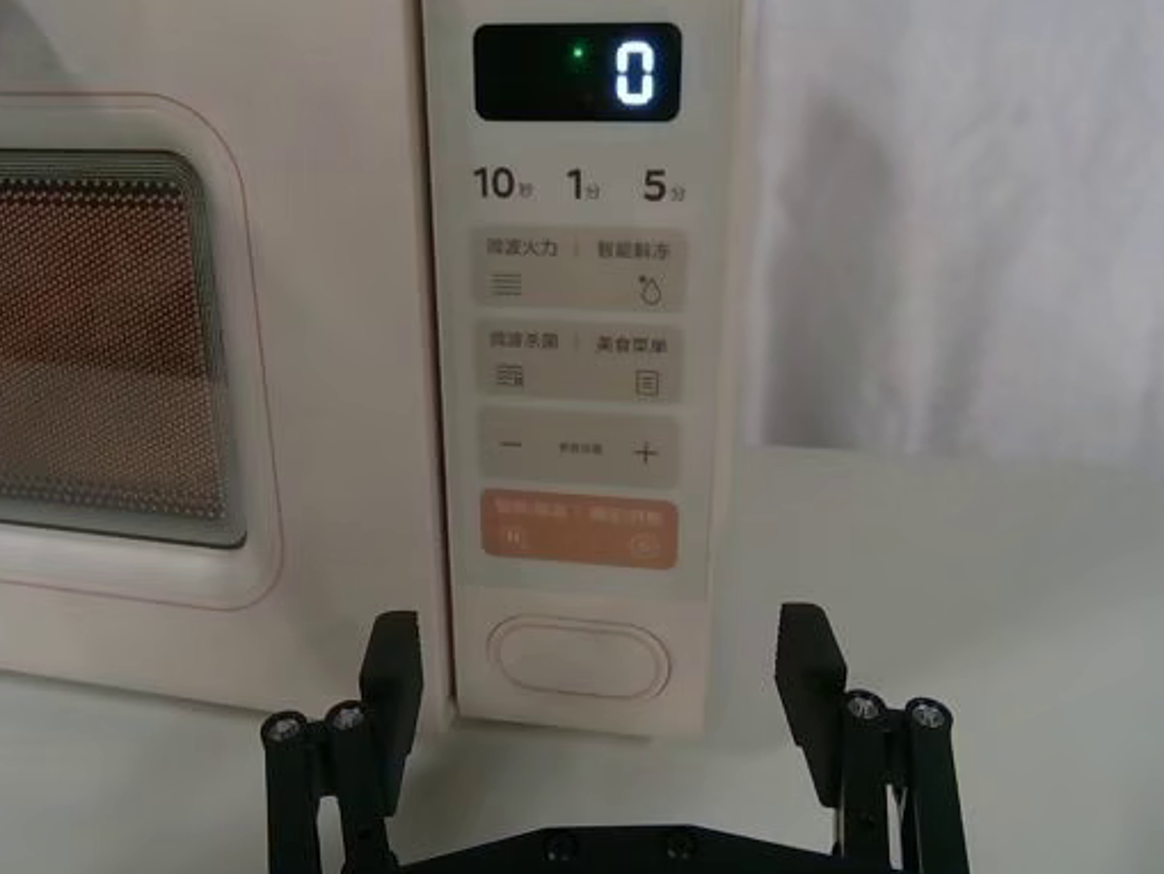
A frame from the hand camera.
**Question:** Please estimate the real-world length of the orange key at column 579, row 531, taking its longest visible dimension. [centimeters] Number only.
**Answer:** 5.9

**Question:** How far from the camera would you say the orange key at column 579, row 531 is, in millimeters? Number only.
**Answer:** 267

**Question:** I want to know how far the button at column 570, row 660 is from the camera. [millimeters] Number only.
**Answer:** 283

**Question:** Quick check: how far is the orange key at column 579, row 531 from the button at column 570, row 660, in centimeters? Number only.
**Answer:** 4.7

